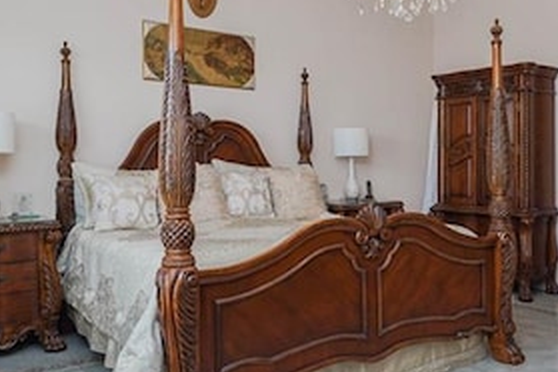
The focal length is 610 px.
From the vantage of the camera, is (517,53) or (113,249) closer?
(113,249)

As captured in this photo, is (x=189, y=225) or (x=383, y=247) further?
(x=383, y=247)

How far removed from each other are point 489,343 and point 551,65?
2.87 m

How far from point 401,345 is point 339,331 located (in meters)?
0.42

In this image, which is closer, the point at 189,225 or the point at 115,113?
the point at 189,225

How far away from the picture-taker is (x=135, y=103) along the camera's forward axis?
15.2 feet

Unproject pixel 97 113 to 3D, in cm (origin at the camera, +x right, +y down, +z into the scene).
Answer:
(-129, -54, 447)

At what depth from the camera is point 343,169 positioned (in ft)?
18.6

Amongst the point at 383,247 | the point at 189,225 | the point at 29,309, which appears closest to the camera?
the point at 189,225

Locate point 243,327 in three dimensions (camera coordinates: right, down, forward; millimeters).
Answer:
(-142, 595, 2679)

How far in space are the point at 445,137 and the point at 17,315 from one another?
3828 mm

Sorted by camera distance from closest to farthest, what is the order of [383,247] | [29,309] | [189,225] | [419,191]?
[189,225] < [383,247] < [29,309] < [419,191]

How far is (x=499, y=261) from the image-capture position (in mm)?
3521

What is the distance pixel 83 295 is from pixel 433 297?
79.3 inches

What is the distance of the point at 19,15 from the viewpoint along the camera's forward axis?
4.13m

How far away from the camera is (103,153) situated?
14.8 ft

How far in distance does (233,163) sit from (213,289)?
2362 mm

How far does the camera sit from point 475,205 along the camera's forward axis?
5.34 m

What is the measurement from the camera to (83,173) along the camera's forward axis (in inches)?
163

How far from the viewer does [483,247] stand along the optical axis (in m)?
3.51

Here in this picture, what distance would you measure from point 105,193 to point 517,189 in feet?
10.8

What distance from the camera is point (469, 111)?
5.41 metres

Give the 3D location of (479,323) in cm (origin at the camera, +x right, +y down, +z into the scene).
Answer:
(116, 78, 346)
